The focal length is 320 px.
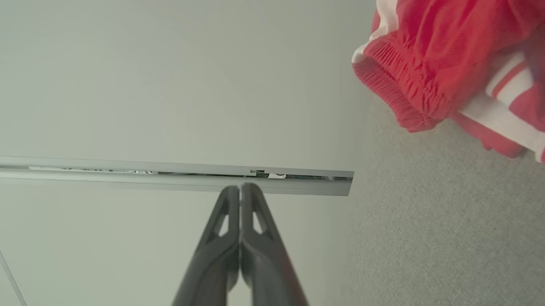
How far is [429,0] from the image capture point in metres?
0.20

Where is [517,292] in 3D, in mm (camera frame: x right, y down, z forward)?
(128, 73, 179)

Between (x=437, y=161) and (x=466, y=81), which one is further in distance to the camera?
(x=437, y=161)

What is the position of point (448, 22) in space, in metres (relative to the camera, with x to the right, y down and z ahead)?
(0.091, -0.068, 0.171)

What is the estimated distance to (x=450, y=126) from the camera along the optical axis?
9.40 inches

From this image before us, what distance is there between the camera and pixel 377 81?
0.772ft

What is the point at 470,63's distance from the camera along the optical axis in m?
0.15

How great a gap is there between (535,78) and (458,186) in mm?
98

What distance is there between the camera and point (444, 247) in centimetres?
24.1

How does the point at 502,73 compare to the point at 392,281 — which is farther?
the point at 392,281

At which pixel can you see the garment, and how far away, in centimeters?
[509,18], 14.0 centimeters

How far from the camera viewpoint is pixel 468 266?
215 millimetres

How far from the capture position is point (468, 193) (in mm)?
219

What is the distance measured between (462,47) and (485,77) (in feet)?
0.06

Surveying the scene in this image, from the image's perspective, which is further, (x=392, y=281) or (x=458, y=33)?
(x=392, y=281)

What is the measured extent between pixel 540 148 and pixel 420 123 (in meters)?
0.06

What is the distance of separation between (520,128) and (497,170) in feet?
0.12

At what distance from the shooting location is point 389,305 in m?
0.33
